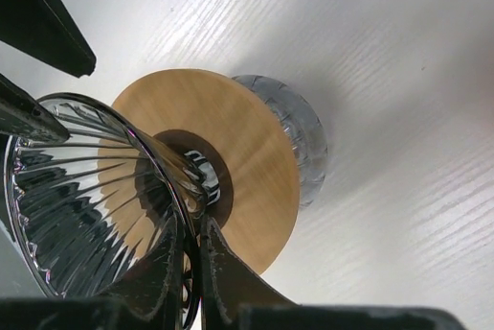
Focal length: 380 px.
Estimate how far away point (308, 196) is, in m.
0.272
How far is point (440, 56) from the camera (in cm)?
21.5
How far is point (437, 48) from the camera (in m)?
0.215
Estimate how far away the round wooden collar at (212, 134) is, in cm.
18.5
